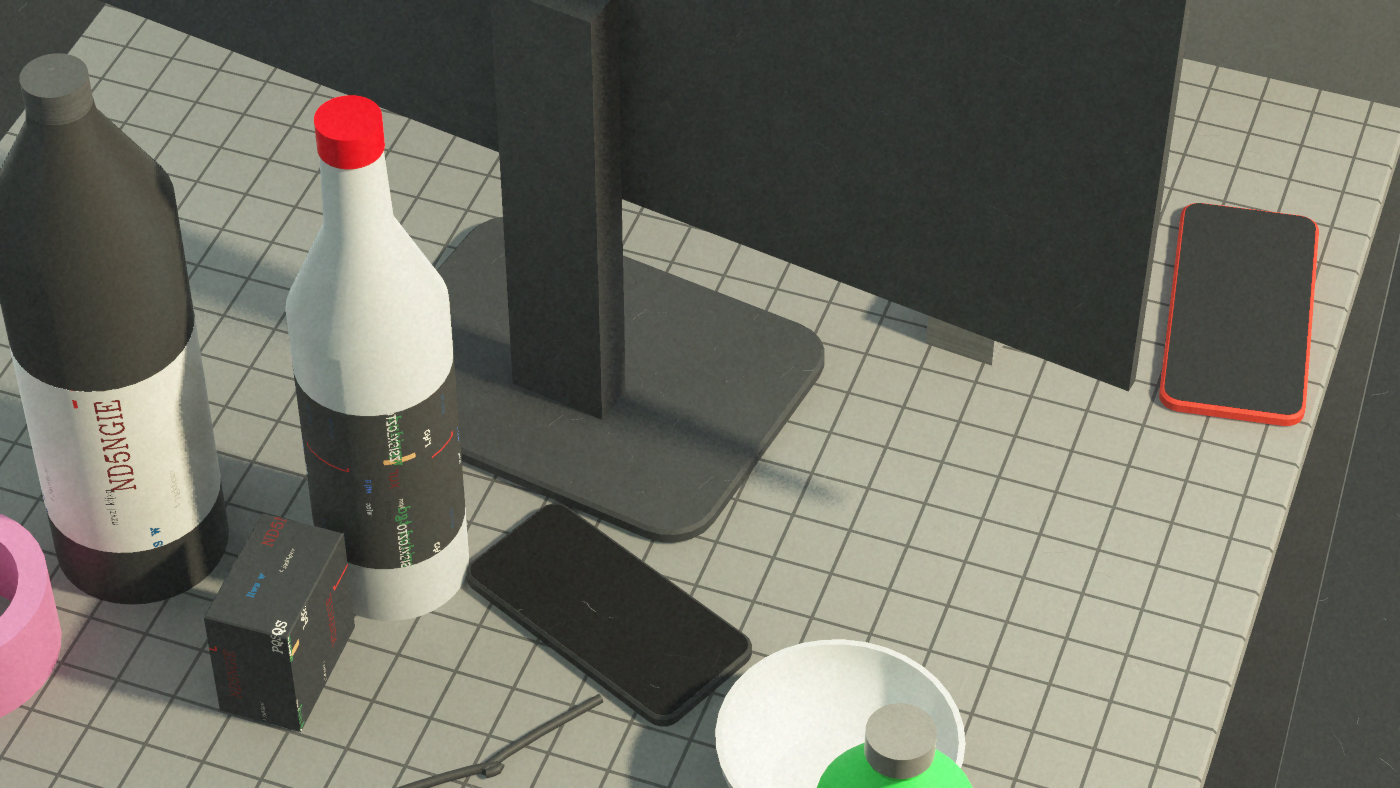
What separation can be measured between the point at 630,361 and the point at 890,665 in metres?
0.263

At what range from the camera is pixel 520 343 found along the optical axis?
164.6 centimetres

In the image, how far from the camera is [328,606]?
152.1cm

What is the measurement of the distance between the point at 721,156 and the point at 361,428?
0.715ft

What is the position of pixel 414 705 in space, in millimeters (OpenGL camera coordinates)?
(-139, -152, -1536)

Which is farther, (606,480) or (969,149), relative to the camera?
(606,480)

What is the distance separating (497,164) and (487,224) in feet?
0.202

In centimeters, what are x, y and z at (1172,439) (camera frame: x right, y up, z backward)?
(24.9, -2.4, -165.9)

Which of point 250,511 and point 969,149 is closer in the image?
point 969,149

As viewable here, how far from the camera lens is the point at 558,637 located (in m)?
1.555

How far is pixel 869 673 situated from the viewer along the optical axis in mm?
1515

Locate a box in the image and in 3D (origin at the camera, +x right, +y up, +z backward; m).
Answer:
(280, 622), at (-0.197, -0.107, -1.478)

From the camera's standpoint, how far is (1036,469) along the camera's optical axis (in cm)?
164.4

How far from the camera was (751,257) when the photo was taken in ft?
5.753

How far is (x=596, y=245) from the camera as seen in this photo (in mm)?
1562

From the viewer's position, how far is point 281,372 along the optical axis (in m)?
1.691

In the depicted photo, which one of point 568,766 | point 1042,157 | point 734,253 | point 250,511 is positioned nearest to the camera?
point 1042,157

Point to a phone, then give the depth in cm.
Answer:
(609, 614), 156.5 cm

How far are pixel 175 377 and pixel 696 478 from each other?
0.287 meters
